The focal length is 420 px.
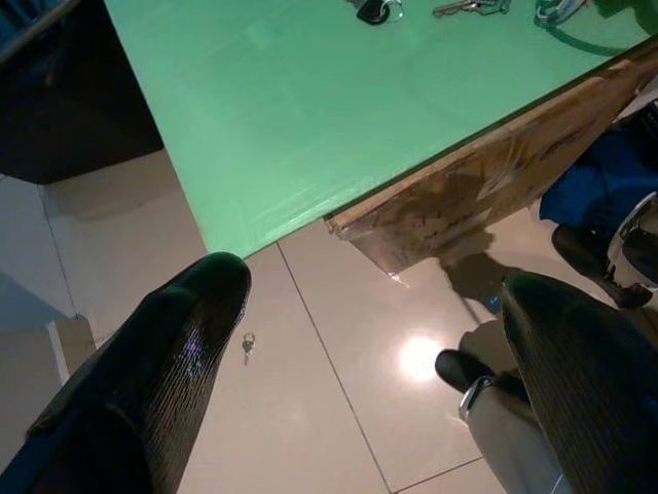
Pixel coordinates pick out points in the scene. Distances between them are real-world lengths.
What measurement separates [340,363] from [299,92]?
1.939 ft

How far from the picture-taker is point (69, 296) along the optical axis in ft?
3.08

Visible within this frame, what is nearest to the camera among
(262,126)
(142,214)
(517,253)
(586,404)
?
(586,404)

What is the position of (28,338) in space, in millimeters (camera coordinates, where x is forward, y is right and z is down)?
(828, -619, 173)

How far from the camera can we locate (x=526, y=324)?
8.6 centimetres

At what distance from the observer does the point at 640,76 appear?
1.040 ft

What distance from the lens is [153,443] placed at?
0.206 ft

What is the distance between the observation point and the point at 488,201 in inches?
20.63

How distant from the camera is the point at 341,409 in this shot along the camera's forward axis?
78.5cm

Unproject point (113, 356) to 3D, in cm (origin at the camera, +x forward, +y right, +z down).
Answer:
(6.3, -3.4, 1.6)

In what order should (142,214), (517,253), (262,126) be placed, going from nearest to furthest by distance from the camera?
1. (262,126)
2. (517,253)
3. (142,214)

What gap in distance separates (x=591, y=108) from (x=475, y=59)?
127 mm

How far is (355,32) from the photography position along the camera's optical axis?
1.004ft

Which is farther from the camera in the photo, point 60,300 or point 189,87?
point 60,300

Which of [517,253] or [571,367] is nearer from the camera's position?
[571,367]

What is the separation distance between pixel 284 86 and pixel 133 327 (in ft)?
0.92

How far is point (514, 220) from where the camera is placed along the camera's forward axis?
0.77m

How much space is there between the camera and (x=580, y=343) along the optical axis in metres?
0.07

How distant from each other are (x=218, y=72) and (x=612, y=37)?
281 millimetres

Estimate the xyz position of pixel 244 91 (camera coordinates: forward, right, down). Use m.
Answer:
(0.319, -0.070, -0.125)

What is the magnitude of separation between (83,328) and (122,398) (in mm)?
1023

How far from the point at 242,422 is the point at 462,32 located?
0.78 meters

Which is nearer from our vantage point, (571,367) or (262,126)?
(571,367)
